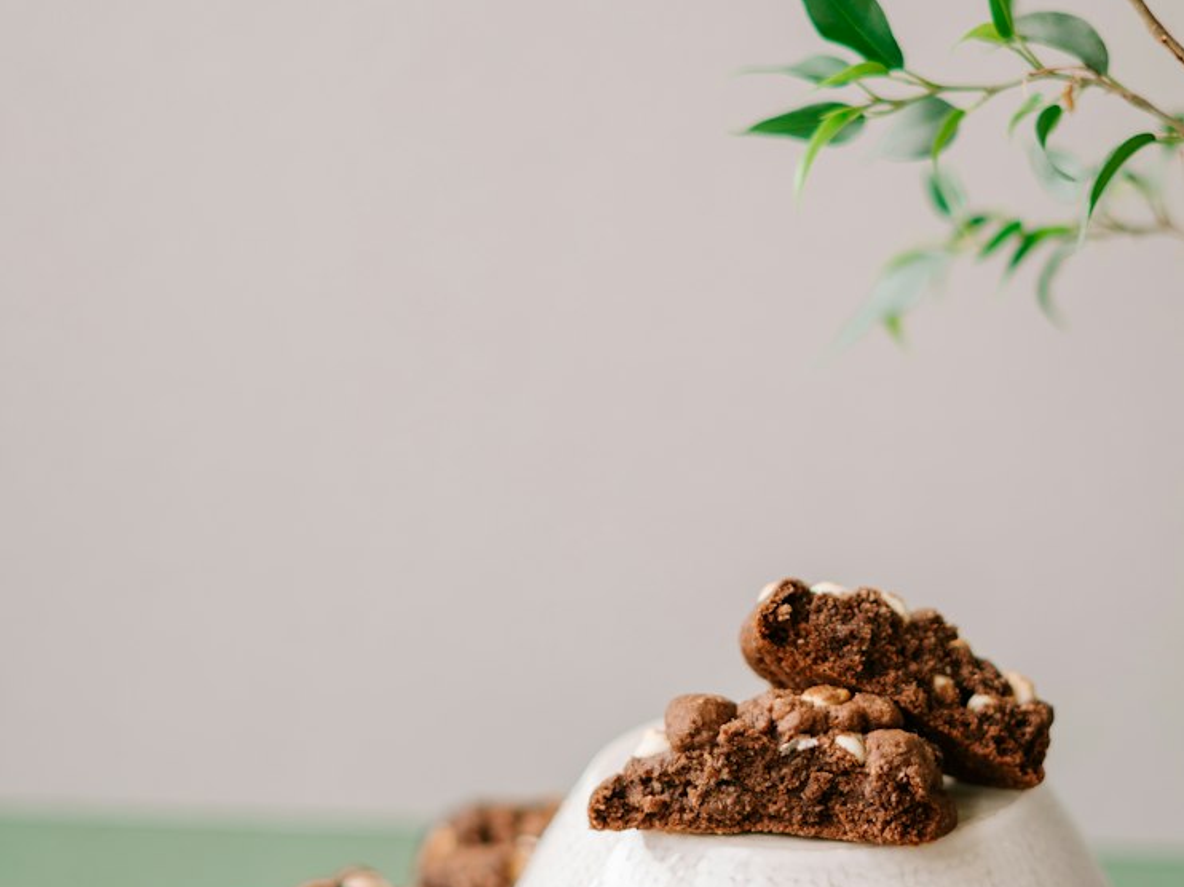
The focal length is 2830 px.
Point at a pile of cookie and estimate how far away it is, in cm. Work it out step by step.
Position in the image: (835, 731)
Edge pixels: (591, 796), (1034, 689)
Apparent span = sqrt((1034 - 591)^2 + (796 - 689)^2) = 456 px
Actual span ≈ 11.3 cm
Depth = focal length * actual span / apparent span = 2830 * 11.3 / 456 = 70.1 cm
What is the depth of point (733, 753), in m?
0.689
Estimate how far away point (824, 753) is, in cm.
68.6
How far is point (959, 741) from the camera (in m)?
0.715
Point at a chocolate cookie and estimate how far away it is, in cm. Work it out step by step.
Position in the image: (781, 772)
Edge pixels: (607, 780), (939, 772)
Apparent span = sqrt((939 - 607)^2 + (780 - 772)^2) = 332 px
Actual span ≈ 8.1 cm
Depth = focal length * actual span / apparent span = 2830 * 8.1 / 332 = 69.0 cm
